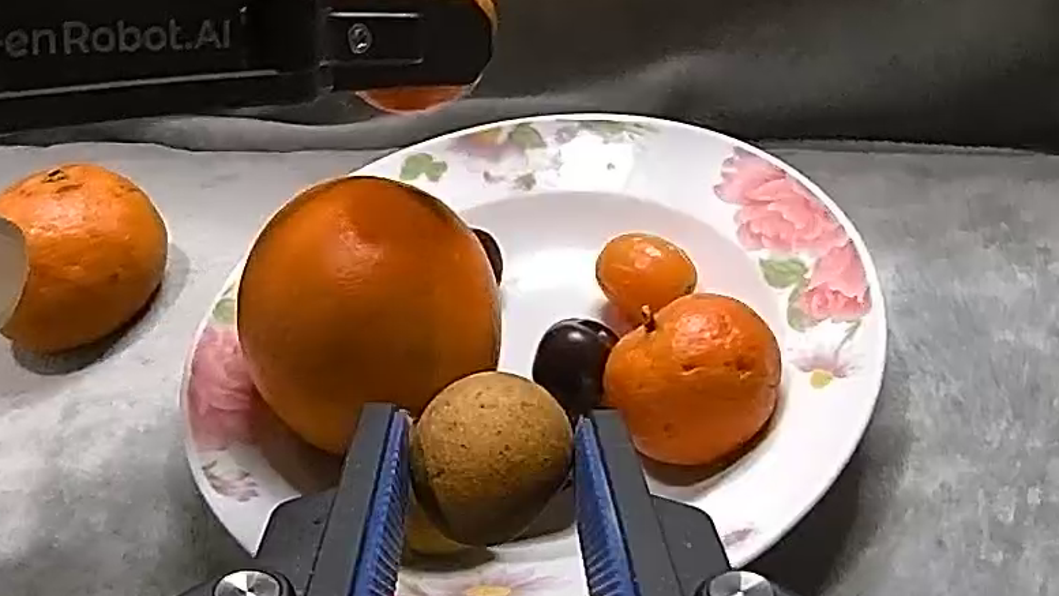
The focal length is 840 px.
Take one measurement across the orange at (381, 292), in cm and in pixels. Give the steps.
Physical span ~ 6.1 cm
Edge pixels: (246, 360), (478, 244)
Span in pixels = sqrt((478 - 246)**2 + (360 - 244)**2) = 259 px
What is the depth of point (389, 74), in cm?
15.1
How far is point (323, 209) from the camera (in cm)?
19.3
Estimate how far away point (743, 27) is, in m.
0.294
